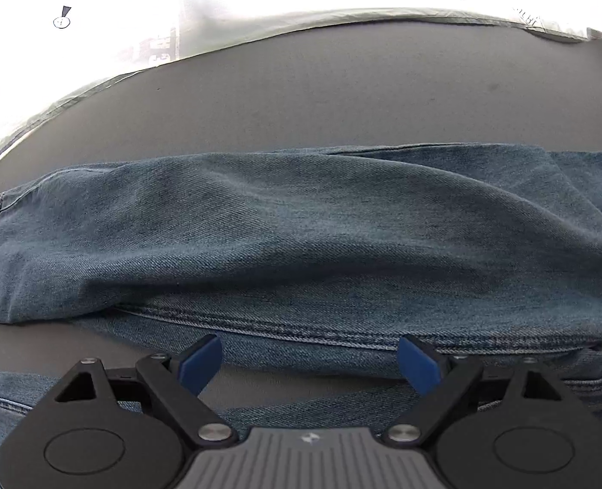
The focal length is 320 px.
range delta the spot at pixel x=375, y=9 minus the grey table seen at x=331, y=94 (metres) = 0.065
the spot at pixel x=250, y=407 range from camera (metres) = 0.166
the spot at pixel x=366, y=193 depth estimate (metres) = 0.195
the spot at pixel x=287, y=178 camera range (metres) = 0.206
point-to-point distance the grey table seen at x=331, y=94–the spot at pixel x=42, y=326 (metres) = 0.354
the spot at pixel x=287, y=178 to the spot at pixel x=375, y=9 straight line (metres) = 0.348
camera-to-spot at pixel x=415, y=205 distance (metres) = 0.188
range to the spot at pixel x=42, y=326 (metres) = 0.211
